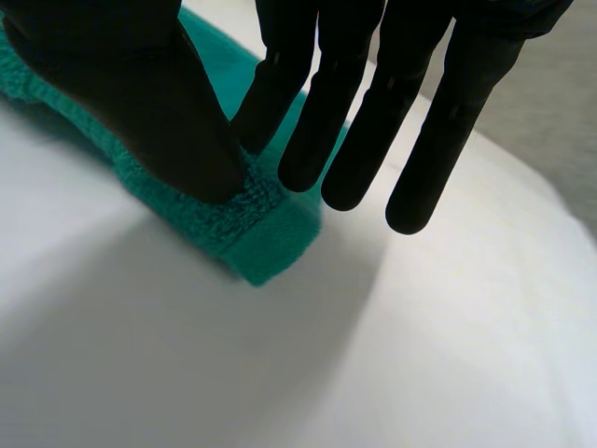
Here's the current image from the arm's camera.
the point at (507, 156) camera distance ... 24 inches
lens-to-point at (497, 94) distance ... 23 inches
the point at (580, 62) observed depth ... 20 inches
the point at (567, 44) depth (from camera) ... 20 inches
